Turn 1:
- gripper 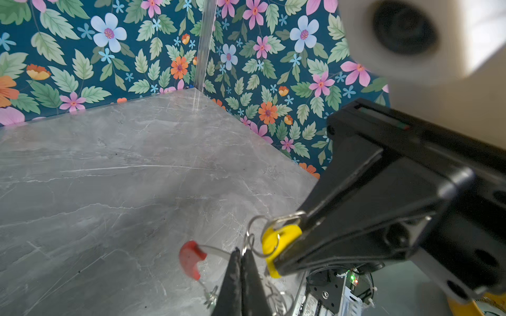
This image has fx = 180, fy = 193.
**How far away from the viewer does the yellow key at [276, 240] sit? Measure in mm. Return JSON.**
{"answer_mm": 91}

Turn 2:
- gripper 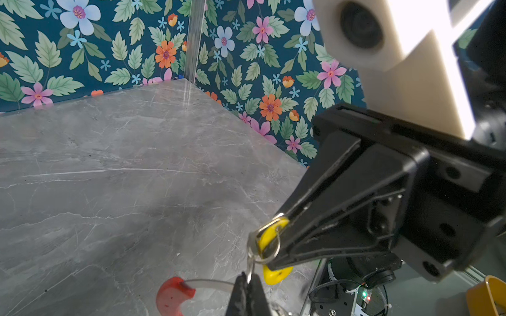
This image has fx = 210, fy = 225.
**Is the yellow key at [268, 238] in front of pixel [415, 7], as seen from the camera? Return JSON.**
{"answer": false}

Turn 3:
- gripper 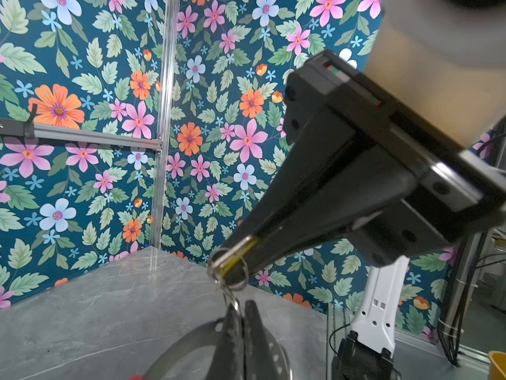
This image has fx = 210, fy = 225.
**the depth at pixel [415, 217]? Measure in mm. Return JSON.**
{"answer_mm": 99}

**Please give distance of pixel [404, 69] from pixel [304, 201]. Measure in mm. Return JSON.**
{"answer_mm": 60}

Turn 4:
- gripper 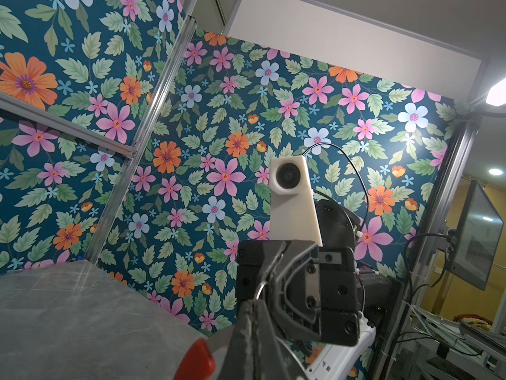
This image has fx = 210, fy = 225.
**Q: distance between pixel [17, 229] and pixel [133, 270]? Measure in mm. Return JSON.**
{"answer_mm": 339}

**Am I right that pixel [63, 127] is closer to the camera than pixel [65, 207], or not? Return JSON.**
{"answer": true}

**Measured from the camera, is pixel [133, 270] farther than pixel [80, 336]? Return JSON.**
{"answer": true}

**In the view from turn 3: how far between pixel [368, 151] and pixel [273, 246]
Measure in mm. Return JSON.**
{"answer_mm": 51}

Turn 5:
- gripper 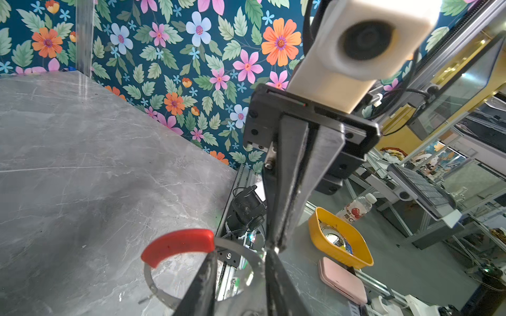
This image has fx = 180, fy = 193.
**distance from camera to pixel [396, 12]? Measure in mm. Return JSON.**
{"answer_mm": 69}

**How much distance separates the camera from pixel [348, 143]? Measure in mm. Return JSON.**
{"answer_mm": 143}

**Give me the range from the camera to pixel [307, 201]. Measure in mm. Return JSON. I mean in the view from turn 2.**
{"answer_mm": 112}

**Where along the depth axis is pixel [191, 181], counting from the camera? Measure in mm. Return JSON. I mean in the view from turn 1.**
{"answer_mm": 463}

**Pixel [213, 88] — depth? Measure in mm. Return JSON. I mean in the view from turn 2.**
{"answer_mm": 833}

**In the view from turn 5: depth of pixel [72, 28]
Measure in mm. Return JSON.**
{"answer_mm": 607}

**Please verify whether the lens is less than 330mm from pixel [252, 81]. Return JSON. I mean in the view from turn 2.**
{"answer": false}

